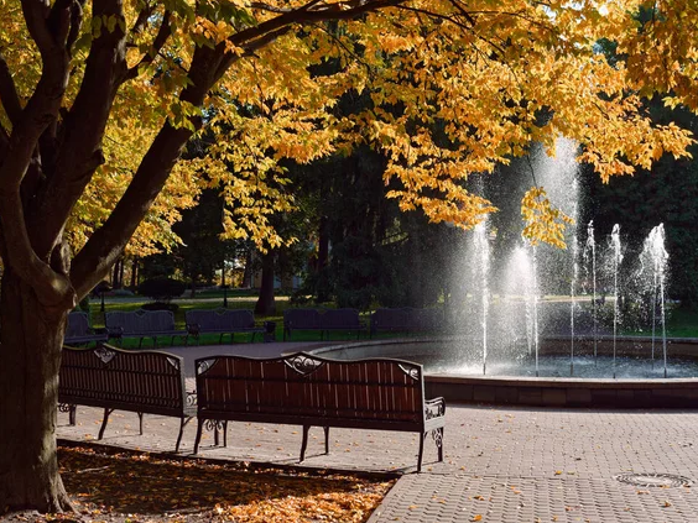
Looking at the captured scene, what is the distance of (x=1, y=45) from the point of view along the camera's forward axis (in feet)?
33.9

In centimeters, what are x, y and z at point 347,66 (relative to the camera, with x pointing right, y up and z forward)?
(-2, 210, 986)

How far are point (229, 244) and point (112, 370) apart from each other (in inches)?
1136

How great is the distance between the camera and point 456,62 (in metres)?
9.59

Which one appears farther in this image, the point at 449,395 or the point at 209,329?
the point at 209,329

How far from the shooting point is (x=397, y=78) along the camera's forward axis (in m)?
9.46

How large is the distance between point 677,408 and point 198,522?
26.7ft

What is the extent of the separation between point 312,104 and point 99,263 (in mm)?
3202

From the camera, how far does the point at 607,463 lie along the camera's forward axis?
333 inches

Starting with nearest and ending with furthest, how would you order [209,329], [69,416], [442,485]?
[442,485] → [69,416] → [209,329]

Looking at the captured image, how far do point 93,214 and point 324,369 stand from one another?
557cm

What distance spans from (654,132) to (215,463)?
5.14 m

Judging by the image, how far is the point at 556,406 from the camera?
1238 cm

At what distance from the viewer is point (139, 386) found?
9223 mm

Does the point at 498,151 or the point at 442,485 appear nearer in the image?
the point at 442,485

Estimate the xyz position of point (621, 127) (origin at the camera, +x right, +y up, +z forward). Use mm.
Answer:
(2626, 1286, 8848)

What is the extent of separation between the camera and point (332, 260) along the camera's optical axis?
31.0 m

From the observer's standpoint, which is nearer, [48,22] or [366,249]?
[48,22]

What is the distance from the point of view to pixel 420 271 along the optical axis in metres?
29.7

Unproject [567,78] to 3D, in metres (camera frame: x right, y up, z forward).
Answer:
(2.06, 1.73, 8.69)

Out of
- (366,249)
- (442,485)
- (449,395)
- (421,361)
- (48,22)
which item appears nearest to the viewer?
(48,22)

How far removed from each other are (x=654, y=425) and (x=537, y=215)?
294 cm

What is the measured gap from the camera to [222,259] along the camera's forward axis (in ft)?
128
